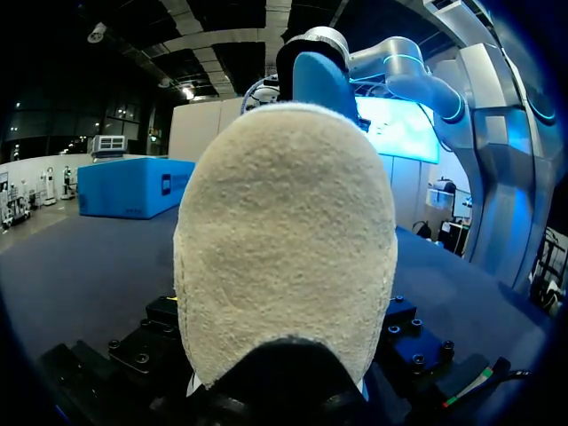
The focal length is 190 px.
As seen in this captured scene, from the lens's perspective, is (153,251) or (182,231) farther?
(153,251)

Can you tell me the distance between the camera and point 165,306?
0.065m

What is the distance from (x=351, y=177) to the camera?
0.155 feet

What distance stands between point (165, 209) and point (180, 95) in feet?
20.696

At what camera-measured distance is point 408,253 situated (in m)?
0.272

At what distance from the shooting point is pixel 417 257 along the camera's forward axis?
25.3 centimetres

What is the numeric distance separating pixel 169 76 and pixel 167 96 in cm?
79.3

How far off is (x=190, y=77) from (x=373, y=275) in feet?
21.278

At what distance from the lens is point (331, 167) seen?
0.047 metres

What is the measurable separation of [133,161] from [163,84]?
6298 mm

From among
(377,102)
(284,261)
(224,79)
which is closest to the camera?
(284,261)

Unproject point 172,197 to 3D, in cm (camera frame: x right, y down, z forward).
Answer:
(-31.9, -5.7, 47.6)

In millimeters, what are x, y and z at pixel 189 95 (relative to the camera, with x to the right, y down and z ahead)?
(-2969, -3884, 4514)

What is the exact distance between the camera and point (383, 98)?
149.2 cm

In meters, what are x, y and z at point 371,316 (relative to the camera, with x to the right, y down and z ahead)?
(0.027, 0.030, 0.046)

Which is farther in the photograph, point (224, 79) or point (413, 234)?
point (224, 79)

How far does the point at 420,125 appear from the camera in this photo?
4.451 feet

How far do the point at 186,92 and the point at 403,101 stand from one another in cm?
597.5

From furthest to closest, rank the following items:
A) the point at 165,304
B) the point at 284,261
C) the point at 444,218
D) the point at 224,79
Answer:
the point at 224,79
the point at 444,218
the point at 165,304
the point at 284,261

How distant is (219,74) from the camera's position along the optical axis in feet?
12.976

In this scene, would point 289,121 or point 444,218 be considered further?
point 444,218

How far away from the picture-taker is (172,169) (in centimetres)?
45.8

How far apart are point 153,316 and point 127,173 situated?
412 mm
